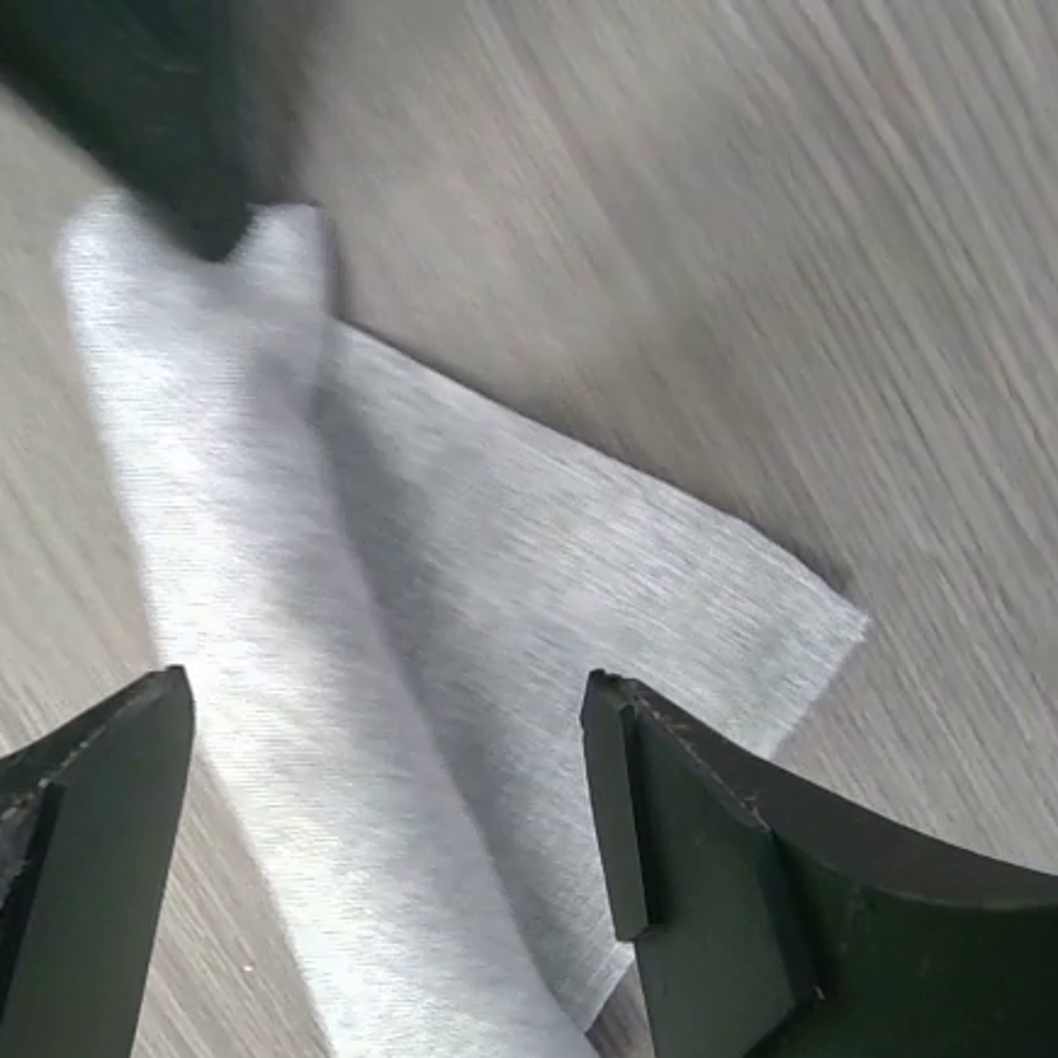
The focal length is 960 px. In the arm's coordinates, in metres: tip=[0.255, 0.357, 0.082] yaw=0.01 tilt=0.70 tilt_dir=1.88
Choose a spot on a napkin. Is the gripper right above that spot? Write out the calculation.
Napkin: pixel (353, 657)
Where the gripper would land: (464, 601)
Offset right in the picture: about -0.017 m
Offset up in the picture: about -0.006 m
Picture right, in the arm's axes = (cos(yaw), sin(yaw)) = (cos(0.01), sin(0.01)) = (1.000, 0.010)
Picture up, in the arm's axes = (-sin(yaw), cos(yaw)) = (-0.010, 1.000)
Move = offset right * picture right + offset up * picture up = -0.017 * (1.000, 0.010) + (-0.006) * (-0.010, 1.000) = (-0.017, -0.006) m
New position = tip + move = (0.255, 0.357) + (-0.017, -0.006) = (0.238, 0.351) m
Length of the move = sqrt((-0.017)^2 + (-0.006)^2) = 0.018 m
Lined up (within 0.02 m)? 0.018 < 0.02, so yes
